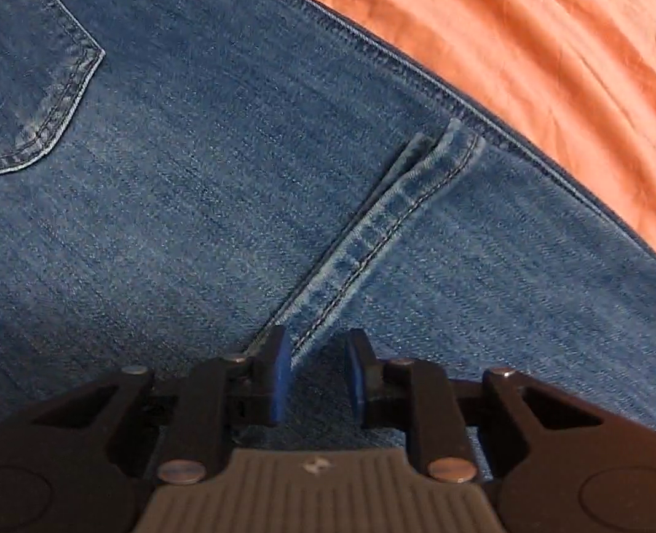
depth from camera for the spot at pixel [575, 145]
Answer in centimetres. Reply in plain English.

The spot at pixel [575, 145] sits 23.6 cm from the camera.

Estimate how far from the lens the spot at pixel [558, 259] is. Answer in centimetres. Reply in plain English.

From the viewpoint of this photo, the spot at pixel [558, 259] is 19.8 cm away.

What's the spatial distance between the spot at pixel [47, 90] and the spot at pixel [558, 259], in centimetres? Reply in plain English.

The estimated distance from the spot at pixel [558, 259] to the spot at pixel [47, 90] is 26.2 cm.

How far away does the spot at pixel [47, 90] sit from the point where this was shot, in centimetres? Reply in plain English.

The camera sees the spot at pixel [47, 90] at a depth of 18.2 cm.

